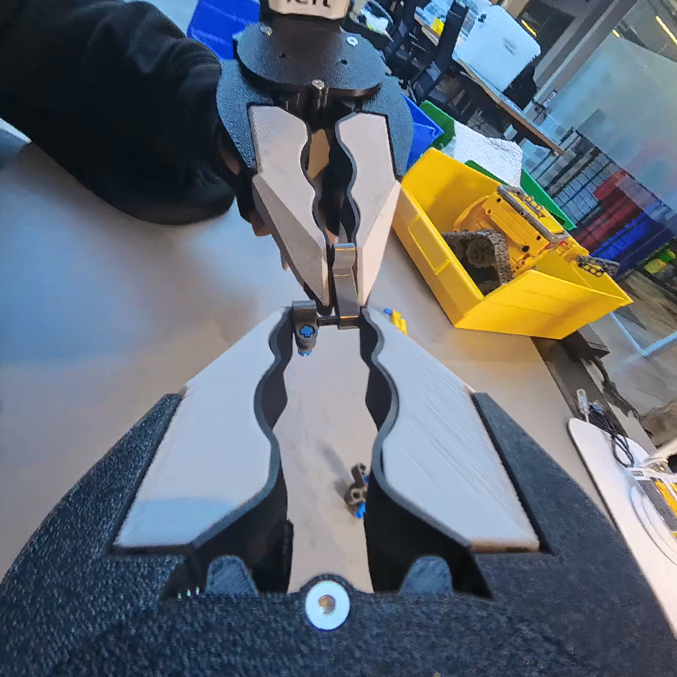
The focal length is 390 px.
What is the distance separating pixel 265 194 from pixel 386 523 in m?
0.13

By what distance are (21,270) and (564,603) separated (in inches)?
10.87

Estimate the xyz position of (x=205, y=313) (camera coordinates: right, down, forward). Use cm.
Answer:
(-9.2, -1.7, 27.0)

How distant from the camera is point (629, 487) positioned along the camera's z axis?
0.42m

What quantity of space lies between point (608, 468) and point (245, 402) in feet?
1.56

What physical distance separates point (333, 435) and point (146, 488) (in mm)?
198

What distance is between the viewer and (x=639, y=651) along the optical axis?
50 mm

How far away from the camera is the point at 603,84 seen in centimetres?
503.7

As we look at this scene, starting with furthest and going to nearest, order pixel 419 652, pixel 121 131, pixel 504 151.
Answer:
pixel 504 151
pixel 121 131
pixel 419 652

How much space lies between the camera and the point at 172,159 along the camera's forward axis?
30.4cm

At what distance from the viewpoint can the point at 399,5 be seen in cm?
443.4

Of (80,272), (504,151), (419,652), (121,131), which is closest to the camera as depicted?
(419,652)

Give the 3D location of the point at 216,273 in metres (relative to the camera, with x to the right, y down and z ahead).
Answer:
(-0.094, -0.049, 0.301)

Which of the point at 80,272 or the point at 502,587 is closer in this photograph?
the point at 502,587

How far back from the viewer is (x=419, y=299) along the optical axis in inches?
17.78

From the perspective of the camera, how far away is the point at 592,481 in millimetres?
398

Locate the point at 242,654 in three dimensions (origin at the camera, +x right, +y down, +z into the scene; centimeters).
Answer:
(-1.2, 3.8, 4.6)

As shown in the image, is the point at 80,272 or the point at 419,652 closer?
the point at 419,652

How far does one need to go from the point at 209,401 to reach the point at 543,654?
7.4 centimetres

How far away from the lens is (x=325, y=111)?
19.8cm

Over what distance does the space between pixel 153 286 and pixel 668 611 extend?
1.578ft

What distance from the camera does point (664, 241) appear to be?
4.19 m
